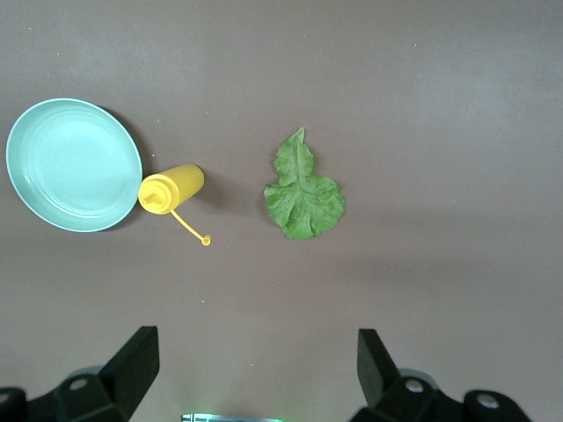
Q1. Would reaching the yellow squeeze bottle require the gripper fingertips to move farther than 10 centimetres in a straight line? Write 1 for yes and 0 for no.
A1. 1

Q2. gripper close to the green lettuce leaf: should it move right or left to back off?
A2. Left

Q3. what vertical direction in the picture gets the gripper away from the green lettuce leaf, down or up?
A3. Down

